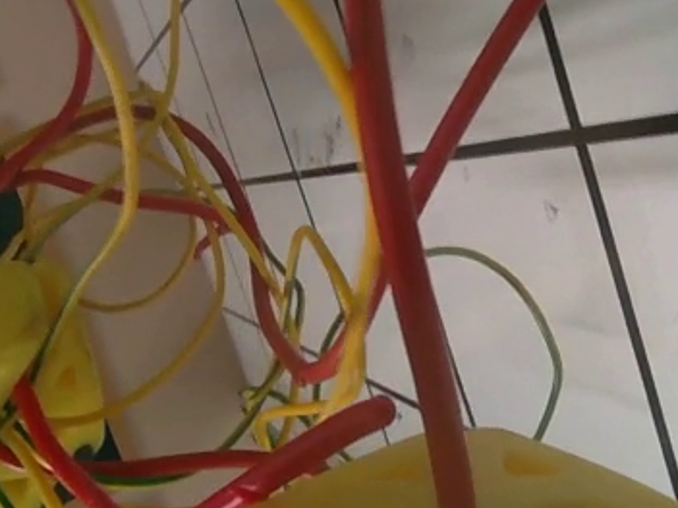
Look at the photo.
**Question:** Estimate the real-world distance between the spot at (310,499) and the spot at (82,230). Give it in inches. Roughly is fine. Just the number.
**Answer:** 25

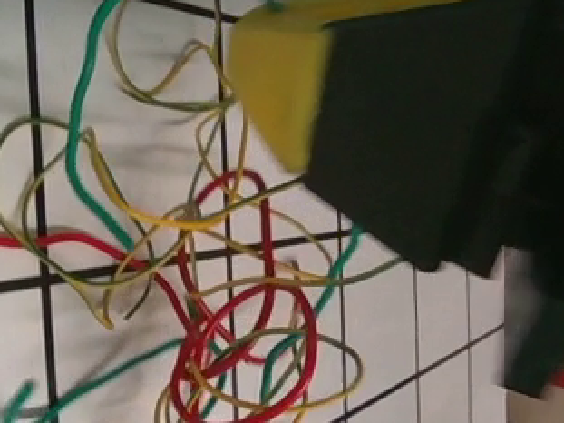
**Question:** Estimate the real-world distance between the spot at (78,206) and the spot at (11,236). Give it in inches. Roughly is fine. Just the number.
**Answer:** 1

